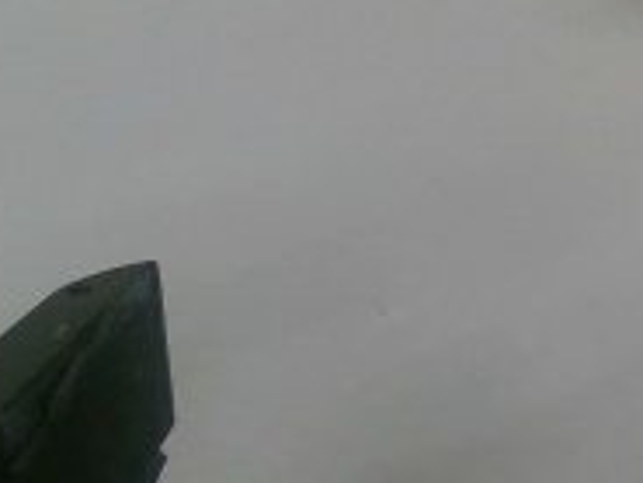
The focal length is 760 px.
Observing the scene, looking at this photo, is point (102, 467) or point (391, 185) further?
point (391, 185)

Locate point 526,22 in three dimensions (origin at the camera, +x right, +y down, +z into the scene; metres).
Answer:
(0.063, -0.067, 0.230)

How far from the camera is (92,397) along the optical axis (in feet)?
0.25

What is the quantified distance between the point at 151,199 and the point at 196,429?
60mm

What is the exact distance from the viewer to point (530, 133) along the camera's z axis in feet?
0.65

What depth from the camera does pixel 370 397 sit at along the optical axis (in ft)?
0.48

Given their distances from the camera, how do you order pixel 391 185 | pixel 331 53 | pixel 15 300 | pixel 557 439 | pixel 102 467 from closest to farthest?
pixel 102 467 < pixel 557 439 < pixel 15 300 < pixel 391 185 < pixel 331 53

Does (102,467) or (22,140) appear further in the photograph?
(22,140)

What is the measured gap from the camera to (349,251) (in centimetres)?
17.1

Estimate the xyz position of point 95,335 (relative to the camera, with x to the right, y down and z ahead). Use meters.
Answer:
(-0.023, 0.010, 0.080)

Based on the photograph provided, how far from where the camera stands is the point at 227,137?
19.4cm

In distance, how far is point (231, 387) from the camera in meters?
0.15

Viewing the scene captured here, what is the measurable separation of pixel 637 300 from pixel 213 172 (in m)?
0.10

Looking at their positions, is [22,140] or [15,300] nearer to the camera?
[15,300]

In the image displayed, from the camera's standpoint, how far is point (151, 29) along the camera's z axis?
22.2cm

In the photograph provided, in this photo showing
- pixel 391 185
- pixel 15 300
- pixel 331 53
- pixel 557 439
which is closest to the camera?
pixel 557 439

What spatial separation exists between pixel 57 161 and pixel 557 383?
12.6 centimetres

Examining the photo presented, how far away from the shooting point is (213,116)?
0.20 metres

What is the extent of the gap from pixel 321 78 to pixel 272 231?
0.06 m

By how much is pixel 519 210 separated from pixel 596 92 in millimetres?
55

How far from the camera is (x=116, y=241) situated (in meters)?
0.17

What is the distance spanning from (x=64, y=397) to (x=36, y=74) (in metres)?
0.15

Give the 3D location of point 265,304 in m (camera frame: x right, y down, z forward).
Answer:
(-0.011, 0.013, 0.162)
